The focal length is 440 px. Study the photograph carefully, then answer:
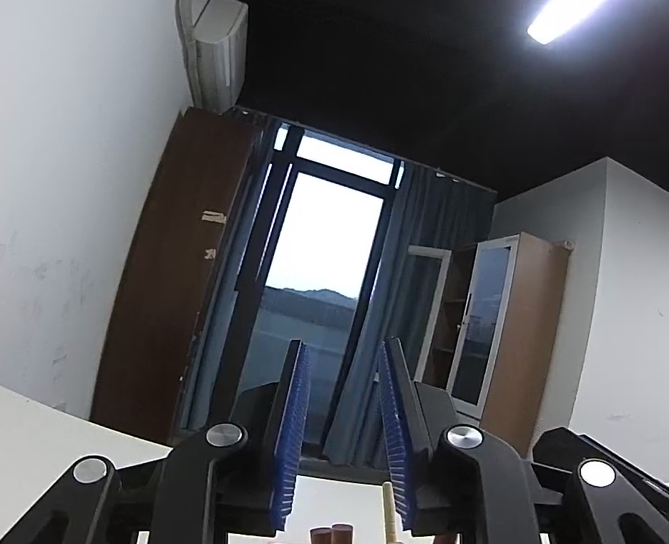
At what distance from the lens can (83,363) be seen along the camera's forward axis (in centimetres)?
165.8

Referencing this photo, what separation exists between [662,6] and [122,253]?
2.60m

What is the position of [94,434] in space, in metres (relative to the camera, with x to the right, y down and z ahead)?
(-0.425, 0.292, 0.658)

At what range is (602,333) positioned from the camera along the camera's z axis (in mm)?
1909

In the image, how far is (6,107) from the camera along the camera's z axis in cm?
73.0

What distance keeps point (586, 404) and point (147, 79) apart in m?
2.47

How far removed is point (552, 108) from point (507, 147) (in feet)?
1.75

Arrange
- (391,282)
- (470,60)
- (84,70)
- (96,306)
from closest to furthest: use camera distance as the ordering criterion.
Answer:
(84,70), (96,306), (470,60), (391,282)

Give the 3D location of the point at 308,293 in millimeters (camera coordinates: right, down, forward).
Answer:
(-184, 152, 3073)

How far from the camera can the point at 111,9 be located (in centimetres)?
100.5

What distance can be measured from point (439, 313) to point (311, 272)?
93.2cm

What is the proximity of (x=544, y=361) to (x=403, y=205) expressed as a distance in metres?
1.50

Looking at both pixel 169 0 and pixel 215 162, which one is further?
pixel 215 162

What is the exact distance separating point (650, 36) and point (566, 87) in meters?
0.59

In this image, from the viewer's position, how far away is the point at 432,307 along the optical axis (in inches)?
110.50

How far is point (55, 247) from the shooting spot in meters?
1.20

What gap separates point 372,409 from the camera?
9.437 feet

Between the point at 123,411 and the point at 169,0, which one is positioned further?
the point at 123,411

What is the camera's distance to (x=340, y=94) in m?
2.62

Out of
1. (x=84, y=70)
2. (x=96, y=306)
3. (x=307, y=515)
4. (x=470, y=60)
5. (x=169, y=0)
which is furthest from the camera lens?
(x=470, y=60)

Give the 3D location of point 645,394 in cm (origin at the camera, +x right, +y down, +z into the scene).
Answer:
(170.0, 70.4, 192.1)

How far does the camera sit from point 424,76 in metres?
2.23

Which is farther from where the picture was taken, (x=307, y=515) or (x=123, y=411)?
(x=123, y=411)
